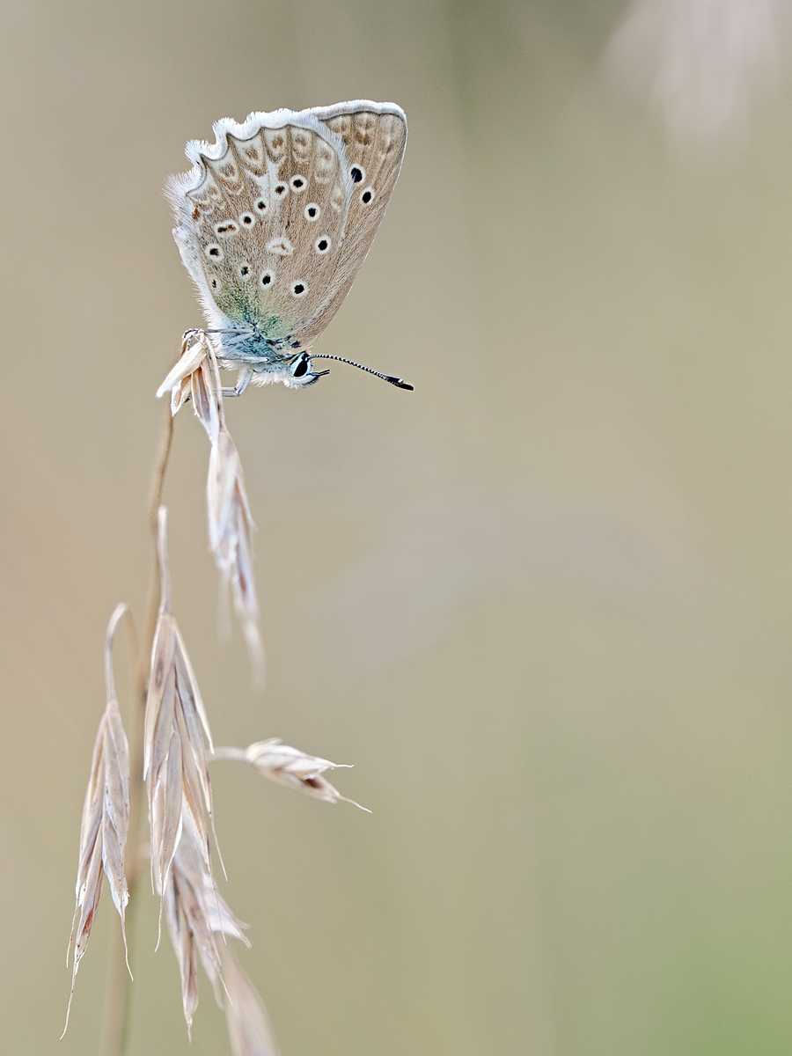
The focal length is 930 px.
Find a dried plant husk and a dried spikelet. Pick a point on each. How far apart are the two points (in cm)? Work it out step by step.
Dried plant husk: pixel (175, 738), depth ≈ 5.0 cm
Dried spikelet: pixel (102, 817), depth ≈ 5.0 cm
Gap in the image plane ≈ 0.6 cm
Depth gap = 5.0 − 5.0 = 0.0 cm
Straight-line distance = √(gap in the image plane² + depth gap²) = √(0.6² + 0.0²) = 0.6 cm
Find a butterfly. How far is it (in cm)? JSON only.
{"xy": [284, 228], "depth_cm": 6.5}
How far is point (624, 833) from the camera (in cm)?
9.6
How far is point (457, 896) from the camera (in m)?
0.09
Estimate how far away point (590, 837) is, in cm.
9.6
